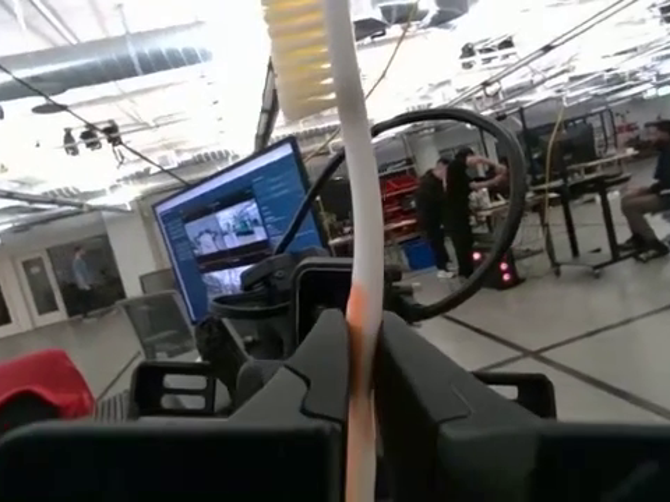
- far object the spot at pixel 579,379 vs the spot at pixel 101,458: the spot at pixel 579,379
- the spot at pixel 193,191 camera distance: 1.3 m
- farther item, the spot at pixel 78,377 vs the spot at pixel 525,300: the spot at pixel 525,300
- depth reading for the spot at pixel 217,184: 1.2 m
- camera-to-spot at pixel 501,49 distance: 5.0 m
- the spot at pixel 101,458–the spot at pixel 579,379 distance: 3.3 m
